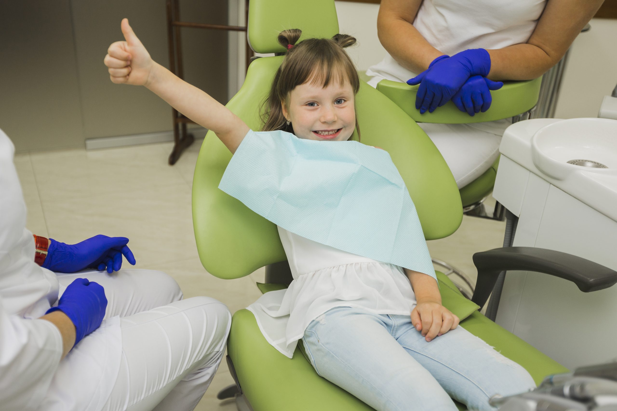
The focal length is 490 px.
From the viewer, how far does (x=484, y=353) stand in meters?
0.83

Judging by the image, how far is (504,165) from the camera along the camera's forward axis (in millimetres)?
1029

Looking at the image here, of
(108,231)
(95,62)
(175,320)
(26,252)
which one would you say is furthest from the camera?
(95,62)

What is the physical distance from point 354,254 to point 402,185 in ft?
0.63

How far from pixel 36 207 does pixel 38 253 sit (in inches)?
54.3

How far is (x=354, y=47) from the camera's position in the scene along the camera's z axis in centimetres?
260

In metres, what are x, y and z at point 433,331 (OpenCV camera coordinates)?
(0.22, 0.22, 0.87)

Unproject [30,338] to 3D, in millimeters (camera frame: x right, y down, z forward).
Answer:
(-340, 163, 600)

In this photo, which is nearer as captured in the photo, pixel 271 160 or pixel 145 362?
pixel 145 362

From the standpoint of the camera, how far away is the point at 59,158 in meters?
2.62

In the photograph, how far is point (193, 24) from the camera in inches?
93.2

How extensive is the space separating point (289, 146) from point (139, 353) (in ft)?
1.54

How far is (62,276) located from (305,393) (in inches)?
21.3

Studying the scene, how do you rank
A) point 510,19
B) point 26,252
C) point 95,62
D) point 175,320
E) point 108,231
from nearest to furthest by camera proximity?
1. point 26,252
2. point 175,320
3. point 510,19
4. point 108,231
5. point 95,62

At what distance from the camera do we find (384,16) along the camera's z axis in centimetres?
143

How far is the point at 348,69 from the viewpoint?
1.07m

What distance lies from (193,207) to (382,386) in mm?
475

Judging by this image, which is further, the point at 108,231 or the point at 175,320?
the point at 108,231

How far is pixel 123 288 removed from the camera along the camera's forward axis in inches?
40.6

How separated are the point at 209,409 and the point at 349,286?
0.67 meters

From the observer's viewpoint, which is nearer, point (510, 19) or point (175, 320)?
point (175, 320)

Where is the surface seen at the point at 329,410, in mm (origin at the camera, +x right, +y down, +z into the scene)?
(32, 324, 770)

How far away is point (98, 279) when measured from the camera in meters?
1.02
